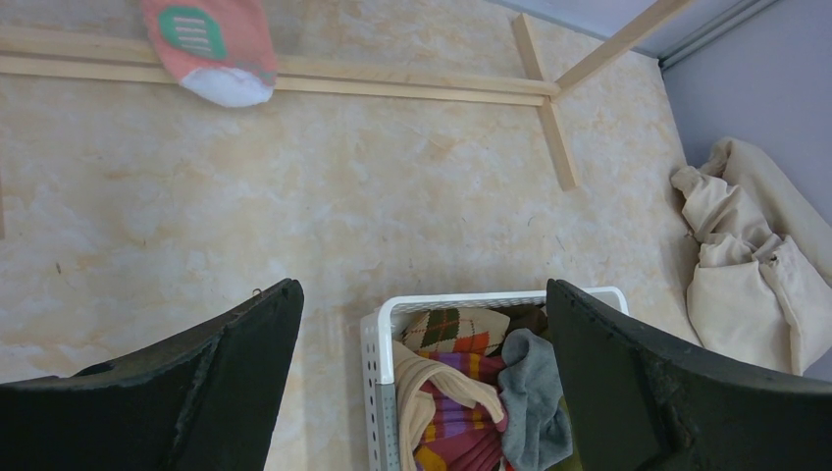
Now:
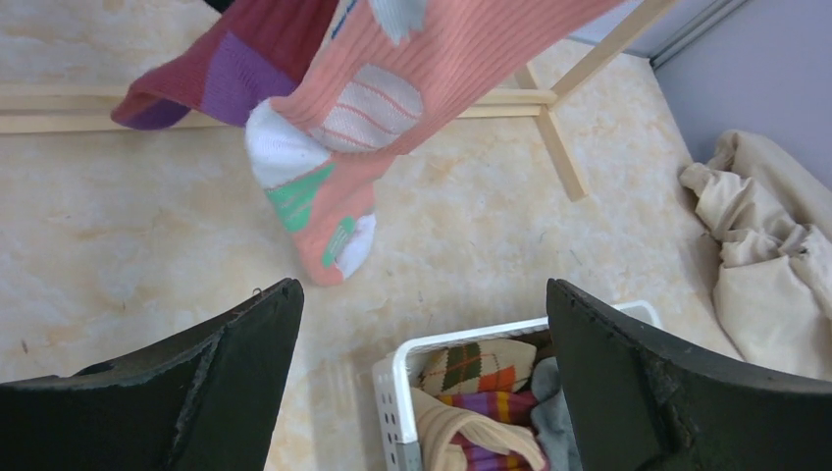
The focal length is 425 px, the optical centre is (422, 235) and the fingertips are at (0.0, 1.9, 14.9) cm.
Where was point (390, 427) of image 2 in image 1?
[371, 373]
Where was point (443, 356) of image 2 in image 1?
[425, 317]
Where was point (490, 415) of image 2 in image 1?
[460, 370]
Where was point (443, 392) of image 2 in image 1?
[422, 349]
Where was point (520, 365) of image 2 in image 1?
[494, 332]
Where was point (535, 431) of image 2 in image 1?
[499, 389]
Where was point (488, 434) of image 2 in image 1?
[457, 385]
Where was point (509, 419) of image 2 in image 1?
[478, 377]
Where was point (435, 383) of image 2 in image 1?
[415, 339]
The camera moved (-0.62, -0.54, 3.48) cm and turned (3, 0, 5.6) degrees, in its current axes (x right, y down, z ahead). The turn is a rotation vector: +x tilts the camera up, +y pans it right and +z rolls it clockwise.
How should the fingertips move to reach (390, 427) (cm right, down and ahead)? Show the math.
In image 1: (371, 373)
Lens distortion: small
Corrected for the turn = (371, 373) rotated by (-3, 0, -5.6) degrees = (385, 402)
Disparity in y = 402 - 427 = -25 px
Pixels from centre = 402 - 235 = 167 px
Depth = (focal length * move down - pixels from centre * move ahead) / disparity = (425 * (-0.54) - 167 * 3.48) / (-25) = (-229.5 - 581.16) / (-25) = -810.66 / (-25) = 32.4 cm
Right of the camera = (x - centre x) * depth / focal length = (390 - 422) * 32.4 / 425 = -2.4 cm
Down from the camera = (y - centre y) * depth / focal length = (427 - 235) * 32.4 / 425 = 14.6 cm
Offset = (right, down, depth) - fingertips = (-2.4, 14.6, 32.4) - (0.0, 1.9, 14.9) = (-2.4, 12.7, 17.5) cm
Between the fingers? no
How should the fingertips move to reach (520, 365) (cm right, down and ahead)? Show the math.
In image 1: (494, 332)
Lens distortion: small
Corrected for the turn = (494, 332) rotated by (-3, 0, -5.6) degrees = (505, 348)
Disparity in y = 348 - 365 = -17 px
Pixels from centre = 348 - 235 = 113 px
Depth = (focal length * move down - pixels from centre * move ahead) / disparity = (425 * (-0.54) - 113 * 3.48) / (-17) = (-229.5 - 393.24) / (-17) = -622.74 / (-17) = 36.6 cm
Right of the camera = (x - centre x) * depth / focal length = (520 - 422) * 36.6 / 425 = 8.4 cm
Down from the camera = (y - centre y) * depth / focal length = (365 - 235) * 36.6 / 425 = 11.2 cm
Offset = (right, down, depth) - fingertips = (8.4, 11.2, 36.6) - (0.0, 1.9, 14.9) = (8.4, 9.3, 21.7) cm
Between the fingers? no
